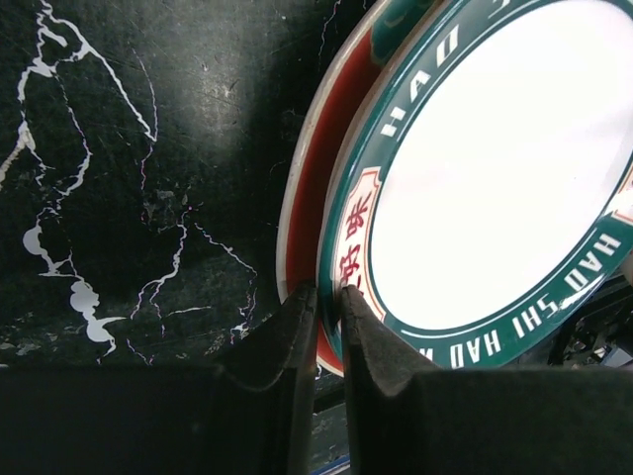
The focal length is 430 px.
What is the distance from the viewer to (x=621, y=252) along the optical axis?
0.222 meters

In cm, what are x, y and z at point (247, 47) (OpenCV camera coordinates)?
(-2.1, -5.8, 13.1)

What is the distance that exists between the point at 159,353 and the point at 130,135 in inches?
3.58

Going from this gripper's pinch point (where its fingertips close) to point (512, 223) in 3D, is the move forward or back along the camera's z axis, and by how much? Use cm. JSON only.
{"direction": "forward", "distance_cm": 5.0}

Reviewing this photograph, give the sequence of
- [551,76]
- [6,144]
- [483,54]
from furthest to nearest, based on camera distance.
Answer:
[551,76] → [483,54] → [6,144]

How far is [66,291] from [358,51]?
0.120 metres

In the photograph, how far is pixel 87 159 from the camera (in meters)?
0.127

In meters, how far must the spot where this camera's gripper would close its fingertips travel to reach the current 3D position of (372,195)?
0.037

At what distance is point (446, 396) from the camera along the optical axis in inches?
1.26

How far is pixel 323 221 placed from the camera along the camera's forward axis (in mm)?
125

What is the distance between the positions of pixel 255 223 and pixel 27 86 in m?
0.081

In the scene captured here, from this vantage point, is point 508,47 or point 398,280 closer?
point 508,47

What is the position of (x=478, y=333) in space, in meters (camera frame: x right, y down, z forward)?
(0.085, 0.051, 0.221)

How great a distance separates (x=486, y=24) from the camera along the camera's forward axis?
0.416 feet

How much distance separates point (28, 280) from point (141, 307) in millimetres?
37

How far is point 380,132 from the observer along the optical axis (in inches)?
4.67

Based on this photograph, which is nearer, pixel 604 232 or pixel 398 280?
pixel 398 280

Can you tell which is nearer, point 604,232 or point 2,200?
point 2,200

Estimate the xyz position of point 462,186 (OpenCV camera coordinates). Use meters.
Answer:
(0.060, -0.021, 0.173)

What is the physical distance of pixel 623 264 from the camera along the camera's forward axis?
0.860ft

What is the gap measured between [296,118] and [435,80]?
1.94 inches

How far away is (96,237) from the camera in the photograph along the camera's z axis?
14.0 centimetres

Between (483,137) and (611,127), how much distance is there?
0.249 ft

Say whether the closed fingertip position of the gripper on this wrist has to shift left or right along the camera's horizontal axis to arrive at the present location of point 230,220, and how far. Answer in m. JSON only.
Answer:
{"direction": "left", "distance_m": 0.035}

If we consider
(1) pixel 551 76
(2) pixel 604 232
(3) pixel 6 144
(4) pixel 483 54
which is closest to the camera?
(3) pixel 6 144

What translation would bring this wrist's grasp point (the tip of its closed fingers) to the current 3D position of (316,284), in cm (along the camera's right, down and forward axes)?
(-0.4, -0.4, -1.3)

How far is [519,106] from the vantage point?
162mm
